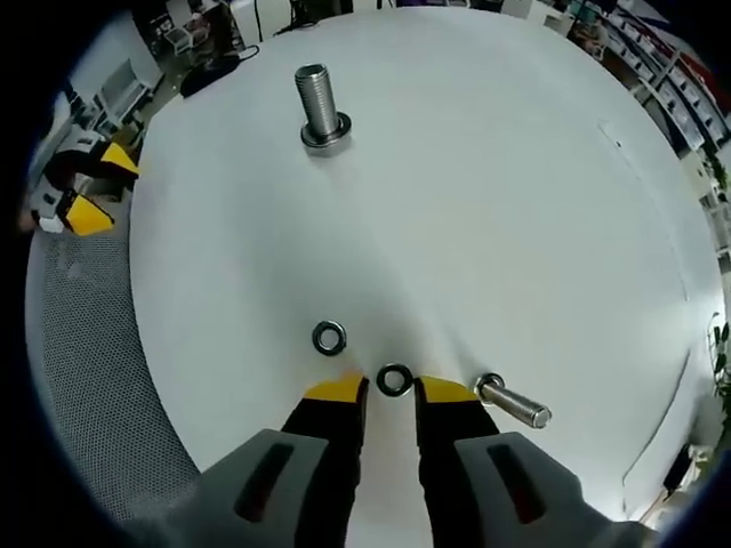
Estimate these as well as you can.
Q: Please report the distance between the lens and the surface at (290, 267).
A: 14.0 centimeters
Q: Which of these is closer to the viewer: the upright threaded stud at pixel (319, 106) or the loose bolt at pixel (513, 401)?
A: the loose bolt
Q: How much is the distance from the upright threaded stud at pixel (319, 106) to the surface at (522, 188)?
A: 15.3 centimeters
Q: Has the surface at (522, 188) got more than 6.6 centimeters of space between it and the camera? Return a boolean.
A: true
Q: How much farther from the viewer is the surface at (276, 96) than the surface at (481, 276)?
A: 4.7 centimeters
Q: what depth is the surface at (402, 211) at
A: 14.7 centimeters
Q: How far is the surface at (232, 256) from where the picture was taken?
A: 14.3 centimeters
Q: Guess how far the surface at (270, 185) is from the lens.
A: 15.5 centimeters
